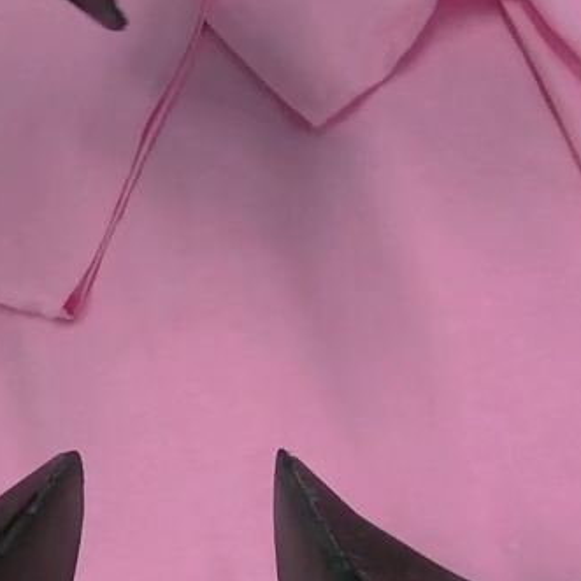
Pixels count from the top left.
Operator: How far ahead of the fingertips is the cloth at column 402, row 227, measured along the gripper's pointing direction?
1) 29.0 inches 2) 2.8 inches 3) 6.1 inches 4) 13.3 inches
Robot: 3) 6.1 inches
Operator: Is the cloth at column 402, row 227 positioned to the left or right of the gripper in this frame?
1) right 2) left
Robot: 1) right
